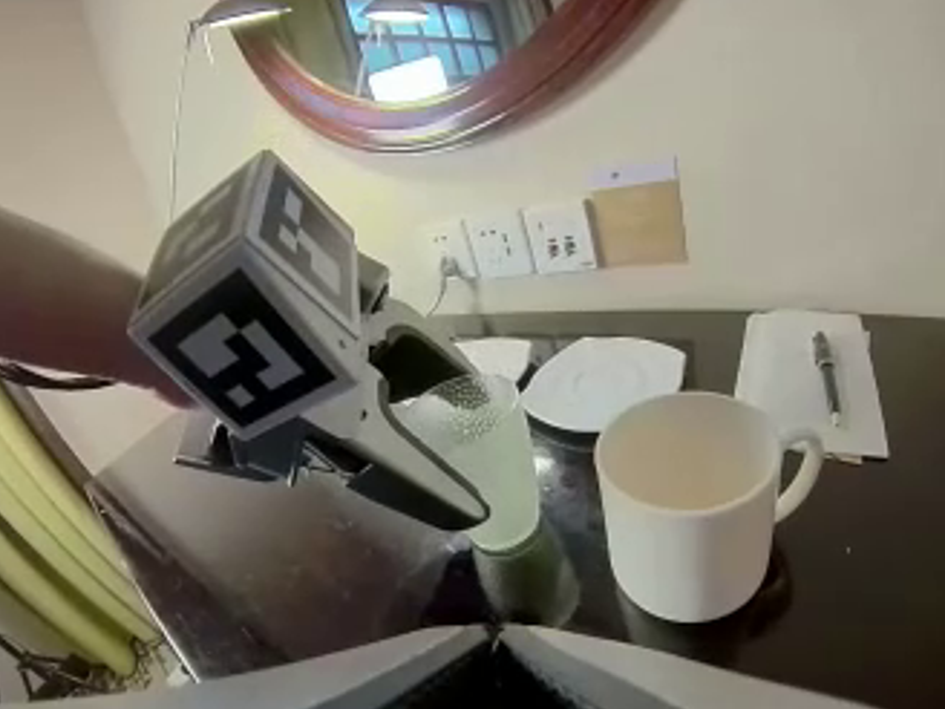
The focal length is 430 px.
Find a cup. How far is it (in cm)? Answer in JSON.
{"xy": [485, 459], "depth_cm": 23.0}
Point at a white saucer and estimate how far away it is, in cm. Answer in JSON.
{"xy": [589, 381], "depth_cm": 40.1}
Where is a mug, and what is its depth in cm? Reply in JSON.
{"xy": [690, 465], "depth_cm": 21.7}
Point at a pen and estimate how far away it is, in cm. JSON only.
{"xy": [825, 355], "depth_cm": 32.2}
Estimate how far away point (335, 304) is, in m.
0.155
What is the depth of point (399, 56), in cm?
46.7
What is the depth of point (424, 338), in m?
0.267
